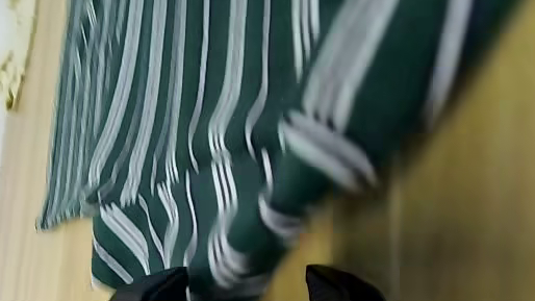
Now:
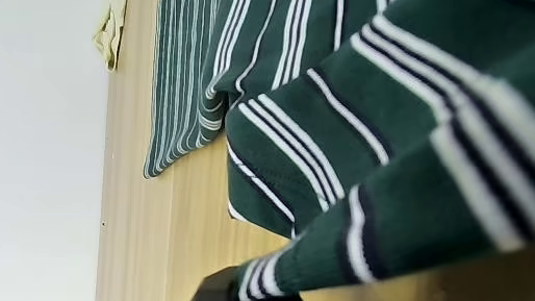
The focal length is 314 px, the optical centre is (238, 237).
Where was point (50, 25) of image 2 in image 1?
out of view
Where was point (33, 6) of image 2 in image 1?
out of view
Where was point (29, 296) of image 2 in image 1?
out of view
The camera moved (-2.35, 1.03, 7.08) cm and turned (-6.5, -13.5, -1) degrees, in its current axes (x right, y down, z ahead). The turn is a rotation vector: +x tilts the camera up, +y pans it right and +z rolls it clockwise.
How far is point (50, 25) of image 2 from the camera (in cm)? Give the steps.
Same point in image 1: out of view, so can't triangulate
Depth ≈ 56.3 cm
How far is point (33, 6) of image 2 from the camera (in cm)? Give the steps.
Same point in image 1: out of view, so can't triangulate
Depth ≈ 54.9 cm
